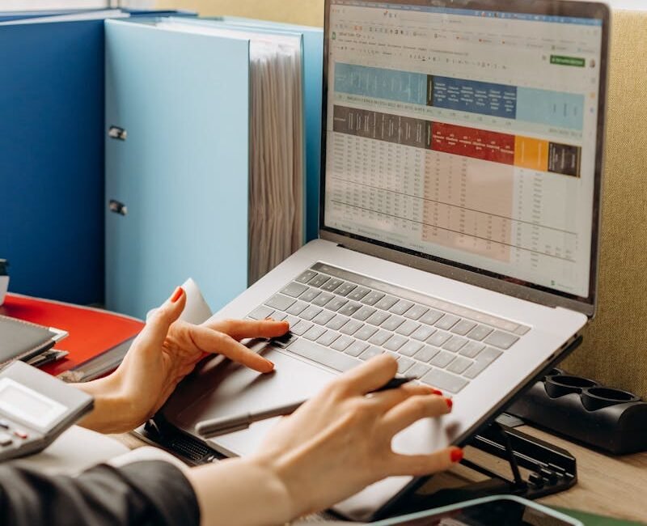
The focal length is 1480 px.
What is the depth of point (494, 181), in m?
1.318
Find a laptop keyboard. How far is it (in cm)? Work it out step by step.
Location: (386, 326)
Edge pixels: (257, 307), (505, 350)
Size in pixels = √((505 − 257)² + (350 − 307)²) = 252 px
Physical size ≈ 22.6 cm
Distance = focal length × physical size / size in pixels = 1480 × 22.6 / 252 = 132.7 cm
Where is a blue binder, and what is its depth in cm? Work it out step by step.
Location: (185, 159)
Edge pixels: (158, 303), (207, 21)
Size in pixels = √((207 − 158)² + (303 − 21)²) = 286 px
Physical size ≈ 31.9 cm
Distance = focal length × physical size / size in pixels = 1480 × 31.9 / 286 = 165.1 cm
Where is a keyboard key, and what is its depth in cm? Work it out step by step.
Location: (323, 355)
Edge pixels: (290, 344), (358, 364)
Size in pixels = √((358 − 290)² + (364 − 344)²) = 71 px
Physical size ≈ 6.4 cm
Distance = focal length × physical size / size in pixels = 1480 × 6.4 / 71 = 133.4 cm
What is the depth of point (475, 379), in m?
1.239
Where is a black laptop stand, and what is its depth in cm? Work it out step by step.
Location: (488, 440)
Edge pixels: (136, 430), (576, 466)
Size in pixels = √((576 − 136)² + (466 − 430)²) = 441 px
Physical size ≈ 38.7 cm
Distance = focal length × physical size / size in pixels = 1480 × 38.7 / 441 = 129.9 cm
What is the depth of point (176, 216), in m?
1.670
